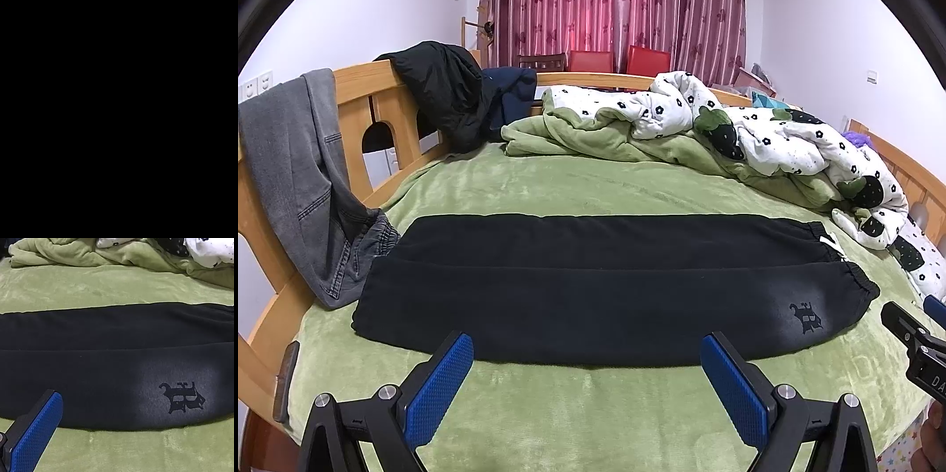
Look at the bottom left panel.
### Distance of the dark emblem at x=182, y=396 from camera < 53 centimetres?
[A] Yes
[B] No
[A] Yes

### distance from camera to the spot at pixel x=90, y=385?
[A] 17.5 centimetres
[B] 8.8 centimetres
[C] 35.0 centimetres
[C] 35.0 centimetres

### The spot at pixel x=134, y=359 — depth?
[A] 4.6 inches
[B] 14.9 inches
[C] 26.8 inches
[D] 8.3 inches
[B] 14.9 inches

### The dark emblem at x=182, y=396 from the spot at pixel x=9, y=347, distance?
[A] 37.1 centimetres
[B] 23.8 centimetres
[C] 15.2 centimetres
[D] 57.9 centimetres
[A] 37.1 centimetres

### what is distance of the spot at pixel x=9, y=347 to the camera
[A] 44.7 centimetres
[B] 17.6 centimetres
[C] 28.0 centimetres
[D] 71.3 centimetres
[A] 44.7 centimetres

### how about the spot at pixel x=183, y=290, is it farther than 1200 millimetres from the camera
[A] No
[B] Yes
[A] No

